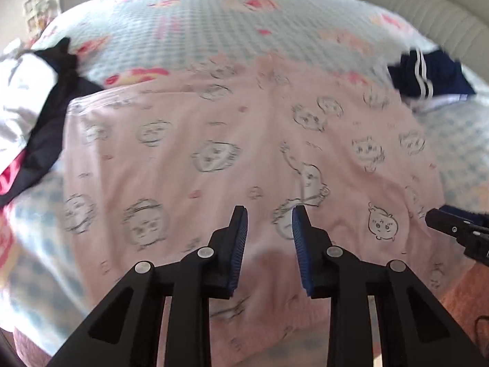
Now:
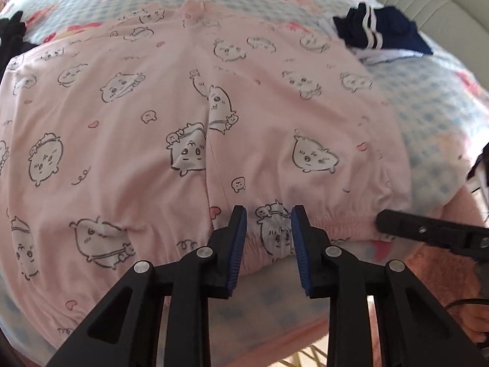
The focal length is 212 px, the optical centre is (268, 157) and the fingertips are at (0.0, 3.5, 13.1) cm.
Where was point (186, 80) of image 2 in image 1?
[278, 154]
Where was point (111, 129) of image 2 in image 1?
[218, 202]
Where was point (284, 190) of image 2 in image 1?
[363, 256]
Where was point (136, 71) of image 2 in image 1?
[228, 140]
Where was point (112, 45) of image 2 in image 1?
[191, 104]
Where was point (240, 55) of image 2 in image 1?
[317, 124]
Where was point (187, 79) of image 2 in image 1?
[279, 153]
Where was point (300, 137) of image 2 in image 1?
[372, 209]
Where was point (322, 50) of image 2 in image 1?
[383, 107]
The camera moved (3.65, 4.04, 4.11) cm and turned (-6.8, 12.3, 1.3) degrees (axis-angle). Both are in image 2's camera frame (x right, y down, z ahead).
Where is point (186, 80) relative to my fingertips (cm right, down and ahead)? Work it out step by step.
Same point in image 1: (278, 154)
Lens distortion: too large to triangulate
Estimated depth: about 16.2 cm
Right of the camera: about -6.9 cm
Down from the camera: about -6.5 cm
From the fingertips = (right, down, depth) - fingertips = (-6.9, -6.5, 16.2) - (0.0, 3.5, 13.1) = (-6.9, -10.0, 3.1) cm
Between the fingers? no
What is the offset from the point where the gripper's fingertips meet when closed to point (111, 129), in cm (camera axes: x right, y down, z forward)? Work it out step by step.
Same point in image 1: (218, 202)
Lens distortion: too large to triangulate
Estimated depth: about 12.5 cm
Right of the camera: about -11.6 cm
Down from the camera: about -2.1 cm
From the fingertips = (right, down, depth) - fingertips = (-11.6, -2.1, 12.5) - (0.0, 3.5, 13.1) = (-11.6, -5.6, -0.6) cm
Between the fingers? no
